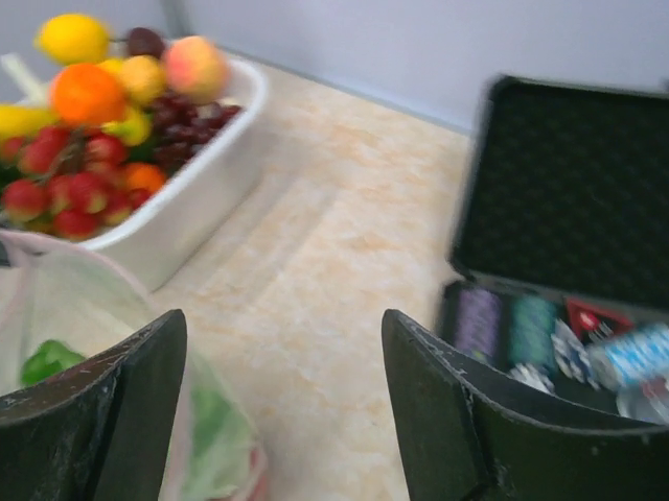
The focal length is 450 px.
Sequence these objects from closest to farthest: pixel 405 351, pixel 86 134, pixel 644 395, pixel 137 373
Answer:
pixel 137 373, pixel 405 351, pixel 644 395, pixel 86 134

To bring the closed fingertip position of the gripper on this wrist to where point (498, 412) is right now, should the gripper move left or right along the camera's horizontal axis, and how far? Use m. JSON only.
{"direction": "right", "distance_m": 0.042}

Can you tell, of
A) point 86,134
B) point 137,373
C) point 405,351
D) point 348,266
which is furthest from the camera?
point 348,266

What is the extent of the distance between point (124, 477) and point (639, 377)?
1.483ft

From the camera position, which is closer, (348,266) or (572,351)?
(572,351)

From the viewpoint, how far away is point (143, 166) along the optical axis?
52.4 cm

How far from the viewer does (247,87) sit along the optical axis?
1.854ft

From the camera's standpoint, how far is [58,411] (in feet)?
0.210

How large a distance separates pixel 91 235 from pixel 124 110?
0.159 meters

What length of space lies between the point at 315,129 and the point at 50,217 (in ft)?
1.349

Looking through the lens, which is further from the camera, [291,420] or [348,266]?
[348,266]

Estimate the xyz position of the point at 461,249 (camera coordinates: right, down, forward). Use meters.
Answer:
(0.135, -0.001, 0.498)

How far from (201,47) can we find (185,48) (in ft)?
0.062

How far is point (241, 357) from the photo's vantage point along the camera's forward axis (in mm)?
499

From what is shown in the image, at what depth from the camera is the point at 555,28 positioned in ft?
1.841

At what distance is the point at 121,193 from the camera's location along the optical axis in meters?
0.468

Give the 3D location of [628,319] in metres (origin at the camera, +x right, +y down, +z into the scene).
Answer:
(0.280, 0.066, 0.453)

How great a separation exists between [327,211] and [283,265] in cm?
10.3

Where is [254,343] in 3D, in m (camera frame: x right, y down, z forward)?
(-0.091, 0.106, 0.507)

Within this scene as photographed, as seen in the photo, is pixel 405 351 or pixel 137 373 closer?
pixel 137 373

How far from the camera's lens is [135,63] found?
1.738 ft

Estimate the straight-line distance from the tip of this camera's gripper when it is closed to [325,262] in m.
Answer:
0.421

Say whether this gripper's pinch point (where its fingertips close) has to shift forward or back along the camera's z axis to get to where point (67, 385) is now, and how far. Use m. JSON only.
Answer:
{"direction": "back", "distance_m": 0.069}

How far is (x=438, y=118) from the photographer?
725 mm

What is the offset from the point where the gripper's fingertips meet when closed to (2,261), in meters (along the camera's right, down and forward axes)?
(-0.144, -0.016, 0.056)

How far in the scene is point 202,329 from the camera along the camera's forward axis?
0.518 meters

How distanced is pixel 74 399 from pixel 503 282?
0.468m
